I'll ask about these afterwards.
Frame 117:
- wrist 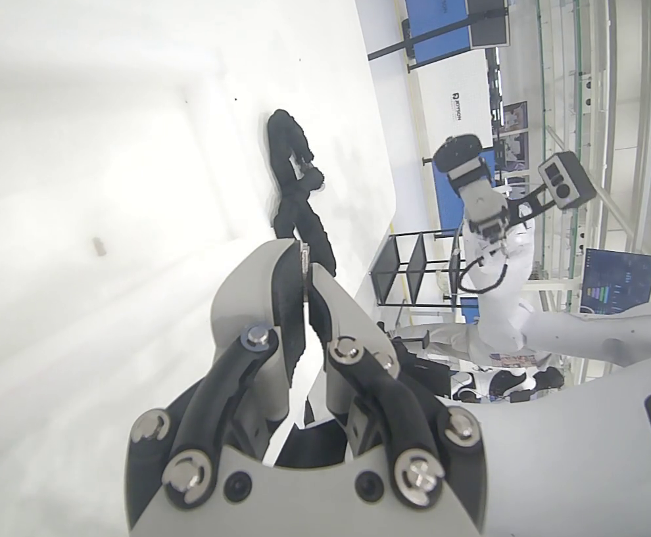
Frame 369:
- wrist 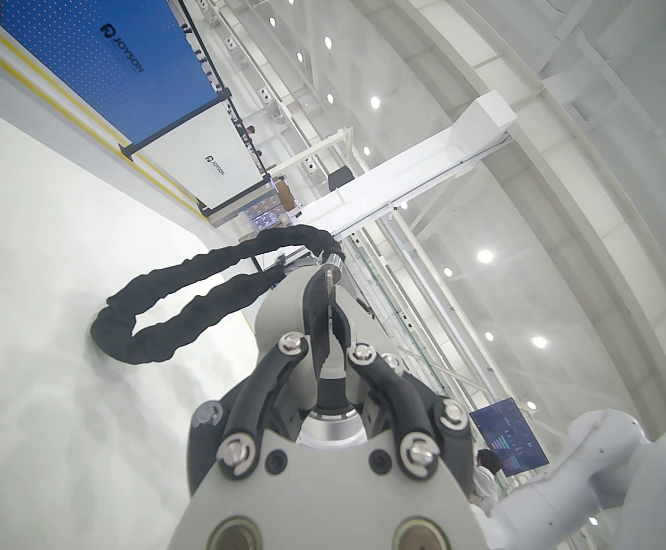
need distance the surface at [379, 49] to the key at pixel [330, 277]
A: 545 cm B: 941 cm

A

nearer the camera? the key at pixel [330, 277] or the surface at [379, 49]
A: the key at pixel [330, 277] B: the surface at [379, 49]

A

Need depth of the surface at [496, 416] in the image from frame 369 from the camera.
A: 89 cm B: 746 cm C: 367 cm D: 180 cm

C

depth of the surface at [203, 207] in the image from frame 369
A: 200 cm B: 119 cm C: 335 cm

C

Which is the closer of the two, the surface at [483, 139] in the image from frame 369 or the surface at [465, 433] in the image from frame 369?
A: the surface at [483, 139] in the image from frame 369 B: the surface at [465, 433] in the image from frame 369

B

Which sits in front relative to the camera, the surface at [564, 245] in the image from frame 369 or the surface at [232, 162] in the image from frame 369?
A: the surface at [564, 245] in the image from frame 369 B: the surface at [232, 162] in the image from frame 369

B

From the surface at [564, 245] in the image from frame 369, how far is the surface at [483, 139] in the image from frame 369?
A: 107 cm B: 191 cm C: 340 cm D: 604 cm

B

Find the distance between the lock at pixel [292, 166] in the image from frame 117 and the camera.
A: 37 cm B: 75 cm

A

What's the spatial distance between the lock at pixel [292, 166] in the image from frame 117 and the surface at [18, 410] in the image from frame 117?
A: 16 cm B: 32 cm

B

